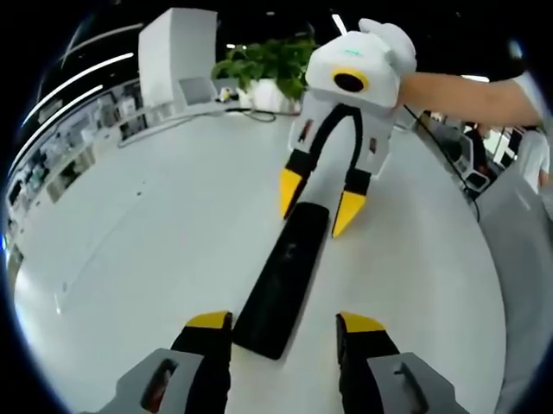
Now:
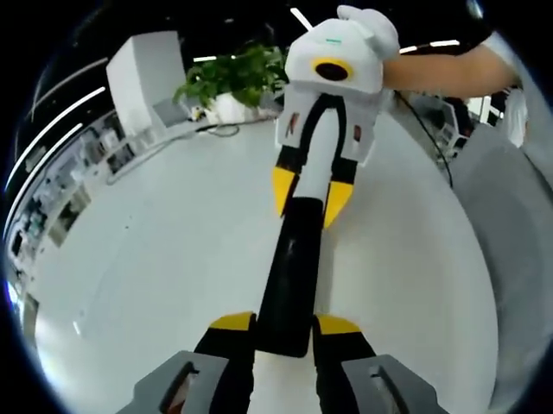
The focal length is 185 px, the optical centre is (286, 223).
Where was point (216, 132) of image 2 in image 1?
[251, 115]
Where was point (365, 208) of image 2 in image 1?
[414, 224]
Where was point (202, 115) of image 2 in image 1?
[232, 97]
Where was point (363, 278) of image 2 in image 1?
[418, 293]
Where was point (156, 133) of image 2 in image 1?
[176, 108]
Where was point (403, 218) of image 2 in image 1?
[444, 241]
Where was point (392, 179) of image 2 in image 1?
[432, 202]
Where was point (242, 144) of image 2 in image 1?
[281, 133]
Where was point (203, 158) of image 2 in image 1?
[237, 137]
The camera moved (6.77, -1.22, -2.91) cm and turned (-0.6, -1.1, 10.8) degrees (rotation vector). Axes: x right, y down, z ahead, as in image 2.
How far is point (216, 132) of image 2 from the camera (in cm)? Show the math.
Match in image 1: (251, 115)
Lens distortion: too large to triangulate
Estimated depth ≈ 55.4 cm
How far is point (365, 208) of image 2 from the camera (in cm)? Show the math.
Match in image 1: (414, 224)
Lens distortion: too large to triangulate
Estimated depth ≈ 22.9 cm
